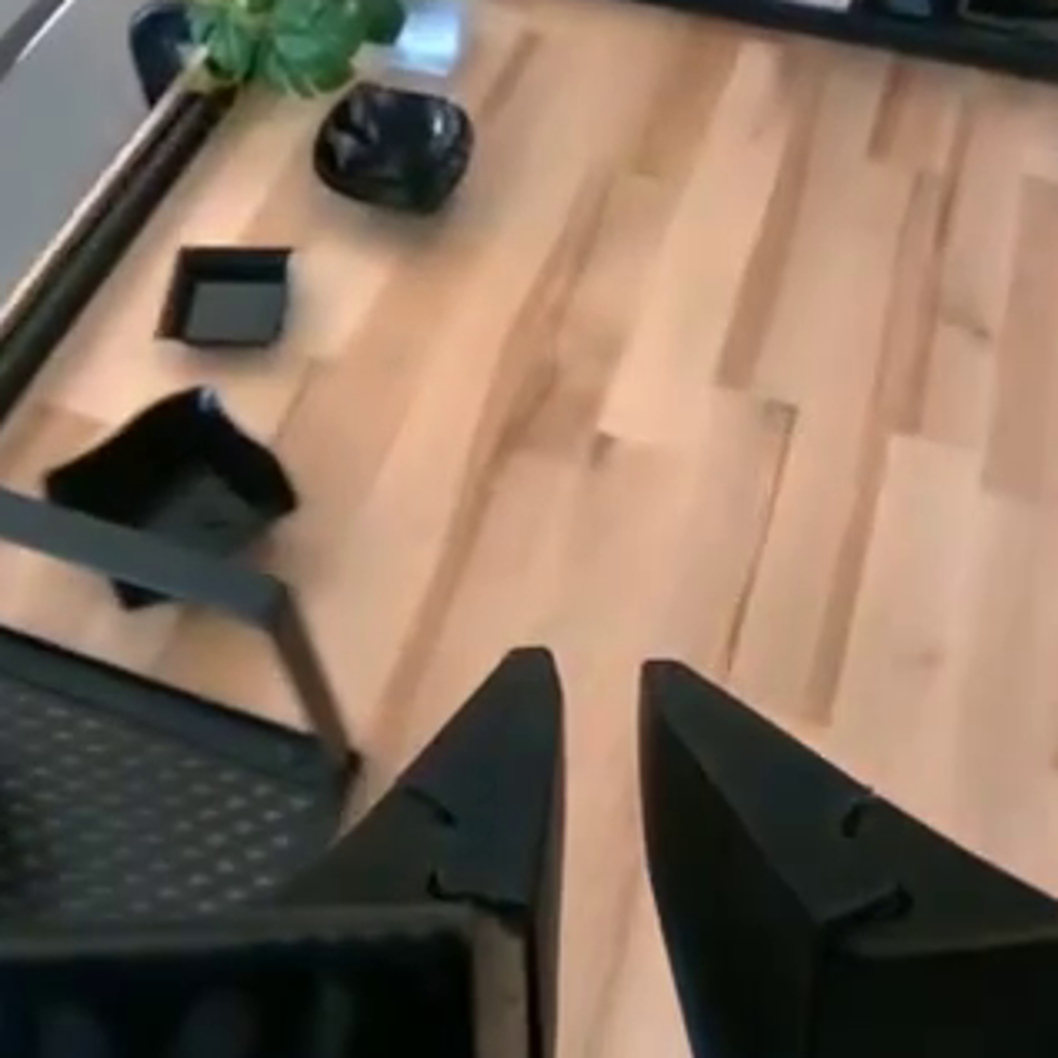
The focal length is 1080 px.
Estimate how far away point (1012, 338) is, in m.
0.534
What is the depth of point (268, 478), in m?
0.469
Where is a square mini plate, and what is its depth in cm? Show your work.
Position in the image: (228, 292)
Edge pixels: (168, 297), (288, 297)
Size in pixels = 288 - 168 = 120 px
Physical size ≈ 6.0 cm
Depth = focal length × physical size / size in pixels = 1080 × 6.0 / 120 = 54.0 cm
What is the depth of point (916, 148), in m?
0.604
